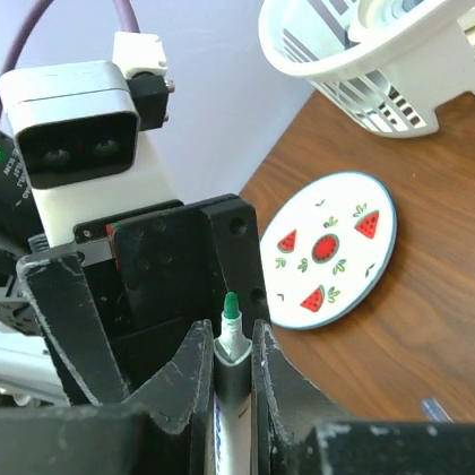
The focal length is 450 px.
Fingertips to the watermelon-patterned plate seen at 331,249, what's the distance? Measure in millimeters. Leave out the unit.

396

